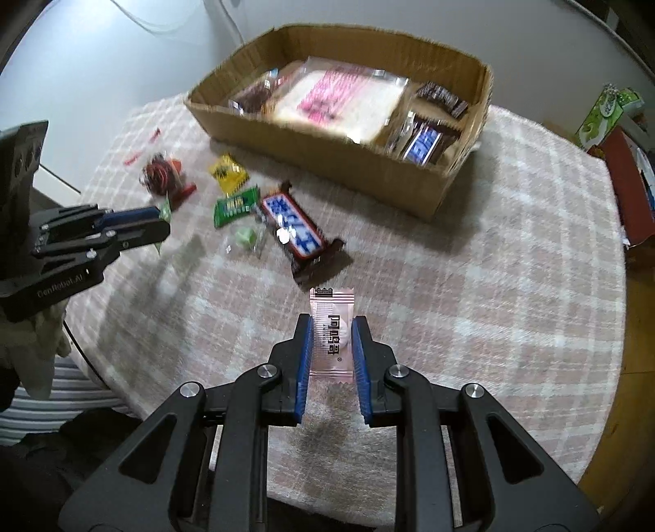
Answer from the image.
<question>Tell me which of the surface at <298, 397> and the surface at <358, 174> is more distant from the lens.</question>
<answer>the surface at <358, 174></answer>
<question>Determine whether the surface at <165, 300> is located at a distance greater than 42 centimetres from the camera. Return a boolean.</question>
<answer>false</answer>
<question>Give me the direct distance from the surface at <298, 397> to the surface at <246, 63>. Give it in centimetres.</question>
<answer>approximately 32 centimetres</answer>
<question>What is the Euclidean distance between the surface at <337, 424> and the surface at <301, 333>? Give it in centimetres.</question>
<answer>approximately 9 centimetres</answer>
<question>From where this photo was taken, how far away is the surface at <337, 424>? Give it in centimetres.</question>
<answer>approximately 14 centimetres</answer>
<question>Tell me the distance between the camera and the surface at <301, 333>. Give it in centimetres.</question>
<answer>approximately 10 centimetres</answer>
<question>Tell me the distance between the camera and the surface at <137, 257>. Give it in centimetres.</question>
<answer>approximately 21 centimetres</answer>
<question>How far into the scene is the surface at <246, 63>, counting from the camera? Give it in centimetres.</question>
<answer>approximately 22 centimetres</answer>
